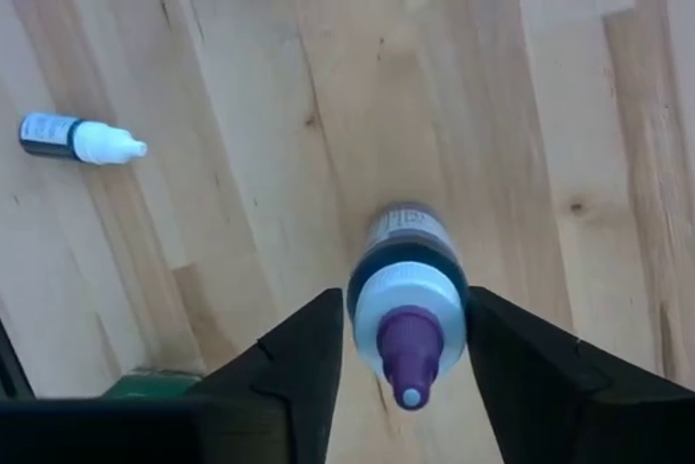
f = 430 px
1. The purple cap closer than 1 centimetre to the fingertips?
No
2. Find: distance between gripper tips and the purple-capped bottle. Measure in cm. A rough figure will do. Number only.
2
